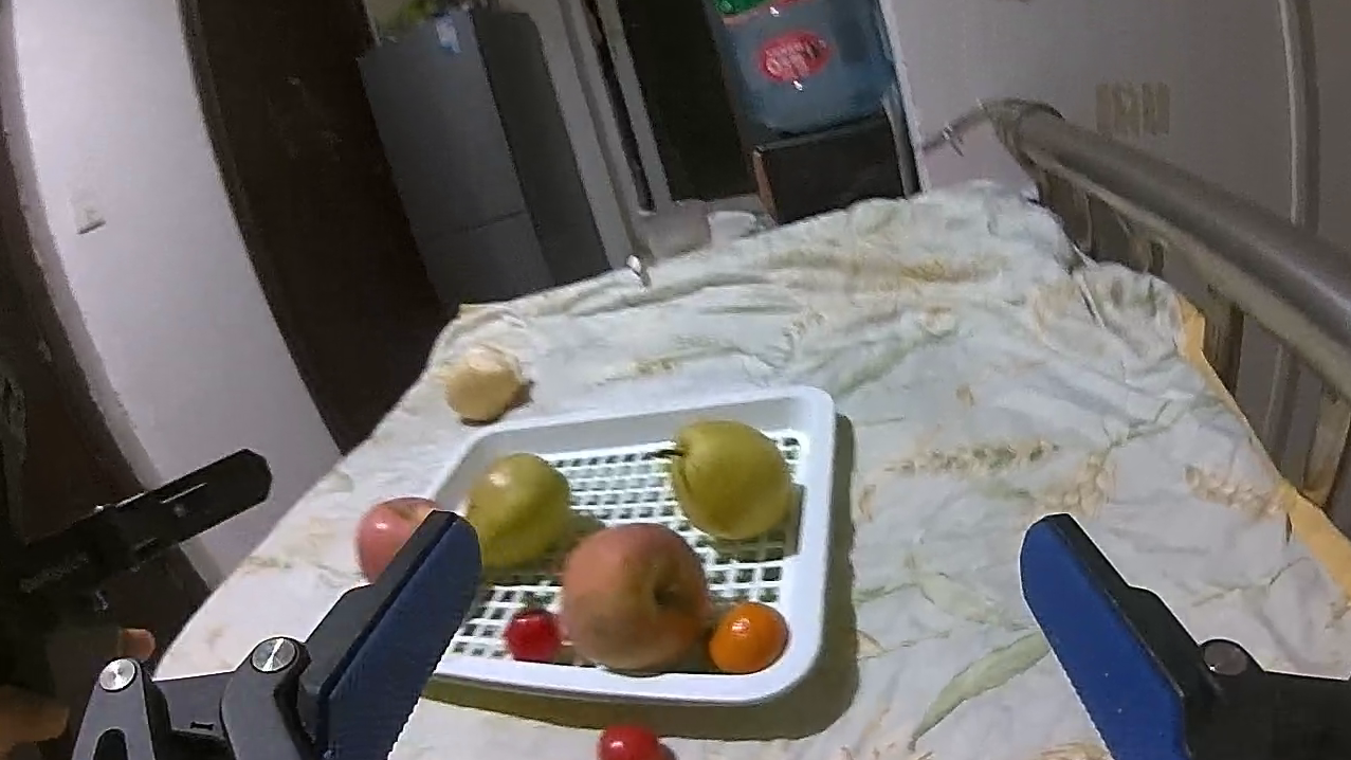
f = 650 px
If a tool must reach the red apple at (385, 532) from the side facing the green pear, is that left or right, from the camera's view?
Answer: right
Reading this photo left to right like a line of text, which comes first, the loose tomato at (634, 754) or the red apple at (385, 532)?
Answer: the red apple
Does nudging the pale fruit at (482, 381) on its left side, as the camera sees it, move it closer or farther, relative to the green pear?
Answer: closer
